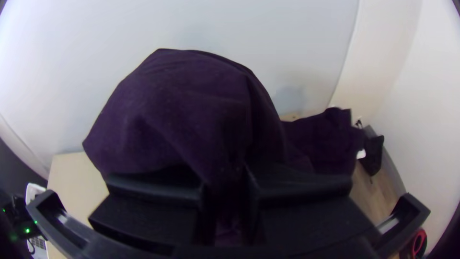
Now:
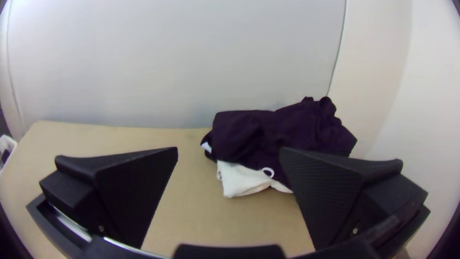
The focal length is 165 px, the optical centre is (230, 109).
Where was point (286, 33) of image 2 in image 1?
[300, 13]
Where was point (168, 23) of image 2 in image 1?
[154, 31]
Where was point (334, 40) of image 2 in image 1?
[352, 12]
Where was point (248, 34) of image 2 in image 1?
[256, 21]
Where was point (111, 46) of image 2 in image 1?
[98, 74]
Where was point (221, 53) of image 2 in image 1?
[227, 50]
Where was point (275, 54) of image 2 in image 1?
[289, 38]
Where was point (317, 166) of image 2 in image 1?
on the gripper
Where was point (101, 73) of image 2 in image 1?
[99, 101]
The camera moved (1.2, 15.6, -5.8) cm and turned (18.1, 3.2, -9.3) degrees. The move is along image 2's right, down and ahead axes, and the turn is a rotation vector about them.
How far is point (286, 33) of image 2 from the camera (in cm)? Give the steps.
Same point in image 1: (300, 13)
Lens distortion: too large to triangulate
Depth by eye ~ 50.7 cm
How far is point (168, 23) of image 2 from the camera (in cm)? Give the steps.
Same point in image 1: (154, 31)
Lens distortion: too large to triangulate
Depth by eye ~ 42.3 cm
